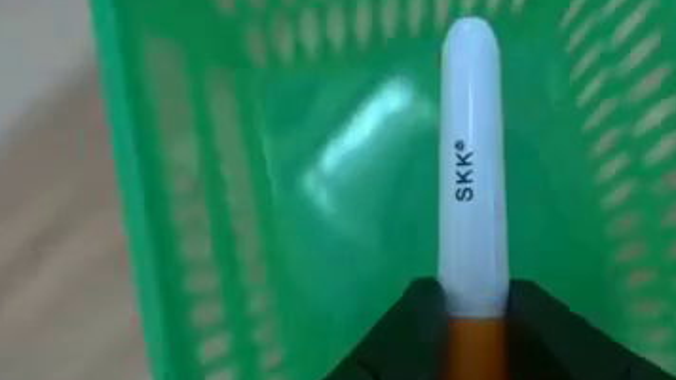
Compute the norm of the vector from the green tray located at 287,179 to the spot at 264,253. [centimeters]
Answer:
2
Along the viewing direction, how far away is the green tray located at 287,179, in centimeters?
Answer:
18
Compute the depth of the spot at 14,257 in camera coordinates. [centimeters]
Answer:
19
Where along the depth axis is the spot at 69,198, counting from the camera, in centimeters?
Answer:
19
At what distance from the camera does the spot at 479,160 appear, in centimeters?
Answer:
10
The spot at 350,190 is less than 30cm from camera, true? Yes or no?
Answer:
yes
